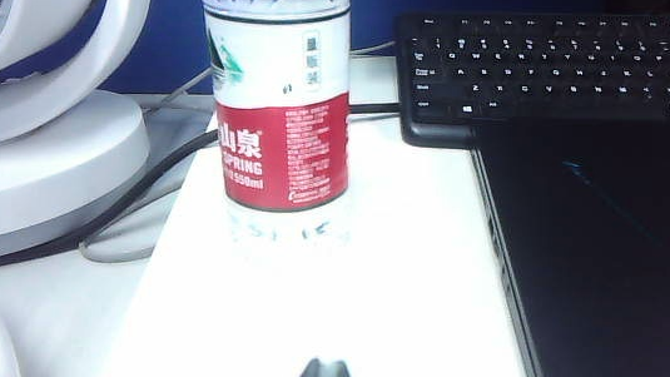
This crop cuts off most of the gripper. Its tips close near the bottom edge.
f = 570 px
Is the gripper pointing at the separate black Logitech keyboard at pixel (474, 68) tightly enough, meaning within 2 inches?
no

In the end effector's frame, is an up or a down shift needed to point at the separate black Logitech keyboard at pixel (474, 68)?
down

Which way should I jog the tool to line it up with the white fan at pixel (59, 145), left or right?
left

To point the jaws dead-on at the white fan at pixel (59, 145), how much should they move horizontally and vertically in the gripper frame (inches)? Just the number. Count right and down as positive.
[-8.5, 4.6]

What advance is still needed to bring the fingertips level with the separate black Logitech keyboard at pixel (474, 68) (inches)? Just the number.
14.2

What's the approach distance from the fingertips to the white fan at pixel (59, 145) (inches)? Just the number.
10.8

